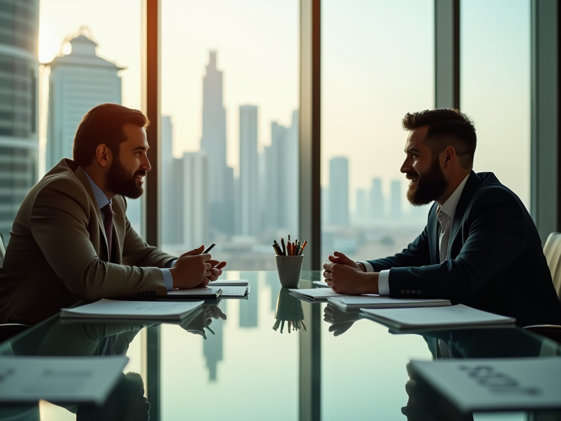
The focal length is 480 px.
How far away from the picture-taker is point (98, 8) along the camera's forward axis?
2934mm

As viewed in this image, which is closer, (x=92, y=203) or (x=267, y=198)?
(x=92, y=203)

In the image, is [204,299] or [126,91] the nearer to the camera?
[204,299]

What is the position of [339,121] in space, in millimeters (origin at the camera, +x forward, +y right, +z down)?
(3119, 387, -577)

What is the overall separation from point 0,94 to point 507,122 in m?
3.31

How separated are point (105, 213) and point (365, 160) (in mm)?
1821

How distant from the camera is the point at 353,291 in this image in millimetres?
1429

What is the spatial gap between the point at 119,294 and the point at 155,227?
1.58 meters

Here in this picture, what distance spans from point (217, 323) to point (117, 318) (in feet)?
0.72

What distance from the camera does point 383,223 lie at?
3.27 metres

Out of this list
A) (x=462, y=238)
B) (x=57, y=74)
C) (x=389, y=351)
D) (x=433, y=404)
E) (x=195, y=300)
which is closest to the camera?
(x=433, y=404)

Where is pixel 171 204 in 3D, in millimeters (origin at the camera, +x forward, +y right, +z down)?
(3047, -692, -37)

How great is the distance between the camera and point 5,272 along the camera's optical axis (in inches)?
63.7

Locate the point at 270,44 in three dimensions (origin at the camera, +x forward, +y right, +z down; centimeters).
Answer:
(310, -7, -108)

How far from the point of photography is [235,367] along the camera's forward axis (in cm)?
78

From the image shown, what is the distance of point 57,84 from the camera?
2932 mm

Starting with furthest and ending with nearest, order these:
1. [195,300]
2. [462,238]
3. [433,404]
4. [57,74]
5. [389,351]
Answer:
1. [57,74]
2. [462,238]
3. [195,300]
4. [389,351]
5. [433,404]

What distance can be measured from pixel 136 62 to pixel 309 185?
4.32 feet

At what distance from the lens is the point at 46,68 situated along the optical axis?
2.91 meters

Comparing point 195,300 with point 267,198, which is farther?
point 267,198

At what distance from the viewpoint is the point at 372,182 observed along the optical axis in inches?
127

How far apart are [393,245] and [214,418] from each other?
2771 millimetres

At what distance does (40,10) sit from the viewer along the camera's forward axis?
2.89 meters
